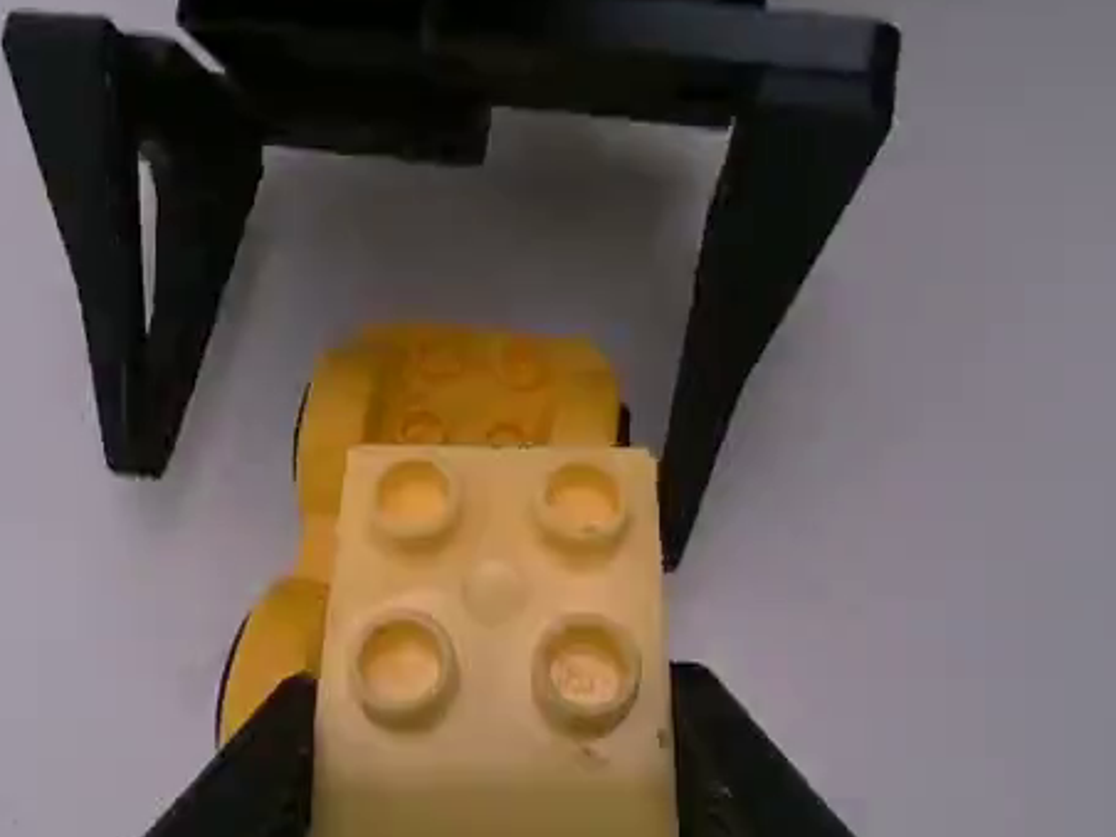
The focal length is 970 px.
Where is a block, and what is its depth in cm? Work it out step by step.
Position in the image: (497, 744)
Edges: (319, 701), (667, 701)
Size in pixels = 667 - 319 = 348 px
Actual size ≈ 3.0 cm
Distance = focal length · actual size / size in pixels = 970 · 3.0 / 348 = 8.4 cm
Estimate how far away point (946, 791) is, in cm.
16.7
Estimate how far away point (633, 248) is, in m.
0.221
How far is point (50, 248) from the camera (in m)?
0.226
